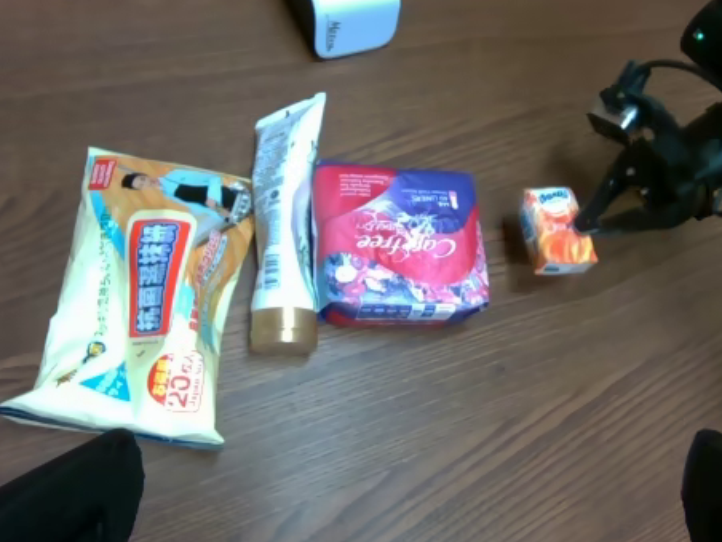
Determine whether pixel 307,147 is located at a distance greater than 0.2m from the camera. yes
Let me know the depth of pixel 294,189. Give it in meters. The camera sees pixel 294,189 at a depth of 0.394m.
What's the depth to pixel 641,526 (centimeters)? From the viewpoint of this photo, pixel 641,526 is 40.5cm away.
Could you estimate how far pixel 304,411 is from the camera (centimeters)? The depth of pixel 304,411 is 39.0cm.
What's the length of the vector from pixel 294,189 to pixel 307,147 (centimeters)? Pixel 307,147 lies at a distance from pixel 294,189 of about 4.0cm.
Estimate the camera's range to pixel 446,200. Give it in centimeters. Pixel 446,200 has a depth from the camera of 41.2cm.
